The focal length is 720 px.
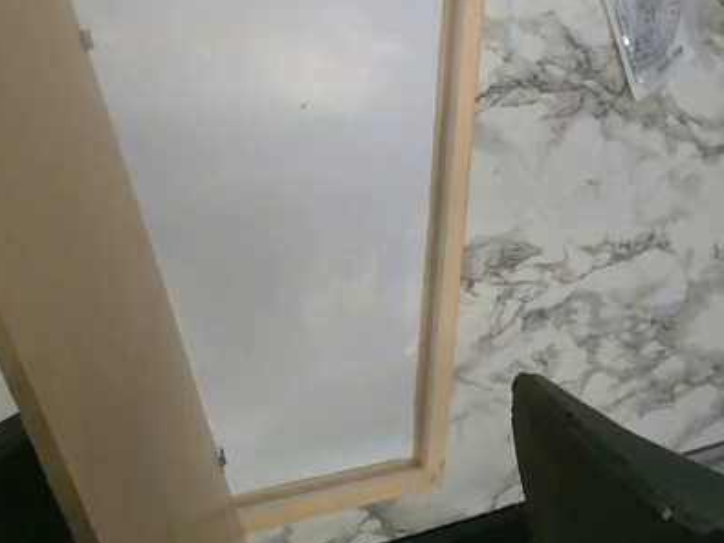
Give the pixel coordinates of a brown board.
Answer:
(32, 215)

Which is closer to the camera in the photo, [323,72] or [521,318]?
[323,72]

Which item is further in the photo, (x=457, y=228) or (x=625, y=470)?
(x=457, y=228)

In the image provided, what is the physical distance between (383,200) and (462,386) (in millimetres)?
158

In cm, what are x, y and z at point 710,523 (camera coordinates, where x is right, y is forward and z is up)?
(3.6, 7.3, -2.6)

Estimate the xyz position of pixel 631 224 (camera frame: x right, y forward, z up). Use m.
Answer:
(0.214, 0.575, 0.037)

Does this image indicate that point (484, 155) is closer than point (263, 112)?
No

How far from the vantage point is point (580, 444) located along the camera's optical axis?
10.5cm

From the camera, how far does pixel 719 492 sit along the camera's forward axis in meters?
0.084

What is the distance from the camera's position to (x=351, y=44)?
1.367 ft

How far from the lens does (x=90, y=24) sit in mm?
350

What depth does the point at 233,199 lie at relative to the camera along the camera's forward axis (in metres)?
0.405

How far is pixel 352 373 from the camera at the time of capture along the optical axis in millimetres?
466

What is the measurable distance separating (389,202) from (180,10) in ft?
0.541

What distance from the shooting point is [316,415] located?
0.459 meters

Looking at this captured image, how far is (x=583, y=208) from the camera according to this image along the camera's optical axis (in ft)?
1.784

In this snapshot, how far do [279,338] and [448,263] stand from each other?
0.401 feet

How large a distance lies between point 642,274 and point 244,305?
34.7 centimetres
